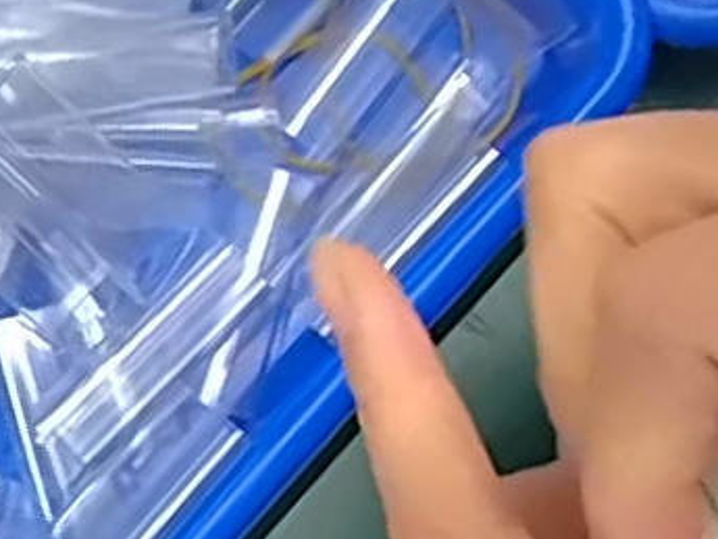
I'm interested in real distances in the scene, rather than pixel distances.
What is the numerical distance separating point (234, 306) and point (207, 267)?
0.41 inches

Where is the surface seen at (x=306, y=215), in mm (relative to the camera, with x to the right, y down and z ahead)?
(-12, -13, 296)

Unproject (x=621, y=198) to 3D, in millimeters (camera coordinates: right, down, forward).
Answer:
(37, -10, 183)

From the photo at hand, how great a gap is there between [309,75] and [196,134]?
0.03 meters

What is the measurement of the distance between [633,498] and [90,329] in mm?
143

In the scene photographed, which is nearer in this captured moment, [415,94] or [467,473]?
[467,473]

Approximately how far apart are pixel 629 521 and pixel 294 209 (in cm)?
14.4

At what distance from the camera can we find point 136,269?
0.28 meters

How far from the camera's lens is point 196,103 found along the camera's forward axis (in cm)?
28.7

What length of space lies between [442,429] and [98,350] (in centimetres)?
11.6

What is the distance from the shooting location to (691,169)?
0.18 meters

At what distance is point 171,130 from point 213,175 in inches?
0.55

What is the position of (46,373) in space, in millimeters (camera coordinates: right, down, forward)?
(-67, 22, 273)

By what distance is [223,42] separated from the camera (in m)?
0.29

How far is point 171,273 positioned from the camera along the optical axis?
27.7 centimetres

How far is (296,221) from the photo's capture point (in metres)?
0.30

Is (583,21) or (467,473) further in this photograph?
(583,21)

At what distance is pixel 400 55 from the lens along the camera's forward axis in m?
0.30

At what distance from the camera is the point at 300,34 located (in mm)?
301

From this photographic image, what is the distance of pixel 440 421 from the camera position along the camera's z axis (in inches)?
7.17
